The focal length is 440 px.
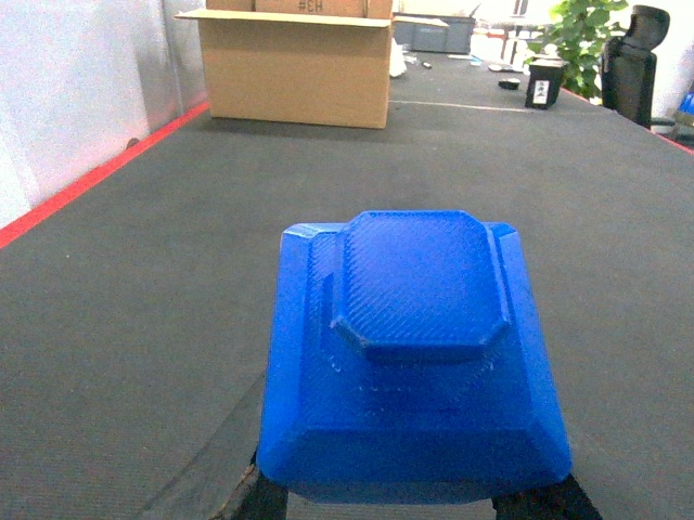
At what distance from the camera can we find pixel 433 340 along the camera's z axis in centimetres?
6.3

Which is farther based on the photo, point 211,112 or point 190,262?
point 211,112

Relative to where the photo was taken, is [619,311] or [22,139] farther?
[22,139]

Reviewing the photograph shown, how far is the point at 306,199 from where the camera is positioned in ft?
2.424

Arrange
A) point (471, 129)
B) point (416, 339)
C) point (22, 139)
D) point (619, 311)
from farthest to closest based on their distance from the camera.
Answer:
1. point (471, 129)
2. point (22, 139)
3. point (619, 311)
4. point (416, 339)

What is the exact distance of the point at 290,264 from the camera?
0.239 feet

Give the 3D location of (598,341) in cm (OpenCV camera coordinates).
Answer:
(25.4, 7.5, 46.0)

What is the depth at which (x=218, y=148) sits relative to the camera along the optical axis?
951mm

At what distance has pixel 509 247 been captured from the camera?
72 millimetres

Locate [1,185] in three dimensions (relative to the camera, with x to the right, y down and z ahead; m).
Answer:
(-0.513, -0.124, 0.630)

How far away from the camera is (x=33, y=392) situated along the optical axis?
37.5 centimetres

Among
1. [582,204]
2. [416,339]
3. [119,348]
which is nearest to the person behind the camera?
[416,339]

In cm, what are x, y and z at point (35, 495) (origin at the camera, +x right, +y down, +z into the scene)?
(-22.3, 15.6, 30.4)

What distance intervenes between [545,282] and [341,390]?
1.796 ft

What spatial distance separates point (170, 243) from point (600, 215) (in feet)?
2.275

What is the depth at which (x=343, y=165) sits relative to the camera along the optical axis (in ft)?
2.944

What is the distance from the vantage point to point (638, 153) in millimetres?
1078

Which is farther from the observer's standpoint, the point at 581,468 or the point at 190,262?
the point at 190,262

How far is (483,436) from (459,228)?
0.107ft

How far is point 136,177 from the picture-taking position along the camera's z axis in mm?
797

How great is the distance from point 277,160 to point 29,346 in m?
0.584

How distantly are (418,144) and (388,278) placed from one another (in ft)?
3.386

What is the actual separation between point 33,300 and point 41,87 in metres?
0.411
